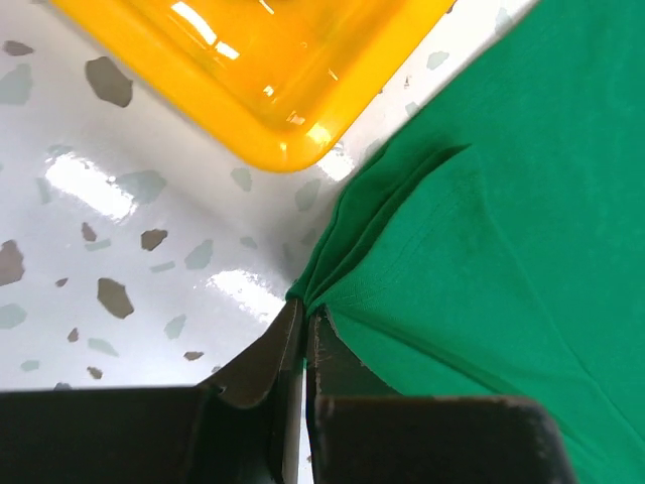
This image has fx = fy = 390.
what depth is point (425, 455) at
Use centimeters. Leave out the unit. 3.0
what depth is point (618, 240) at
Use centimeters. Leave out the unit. 23.4
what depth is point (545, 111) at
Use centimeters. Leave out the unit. 20.0
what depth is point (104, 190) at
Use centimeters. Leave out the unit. 16.3
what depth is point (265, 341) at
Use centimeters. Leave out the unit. 10.3
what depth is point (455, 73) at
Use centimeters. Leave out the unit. 18.5
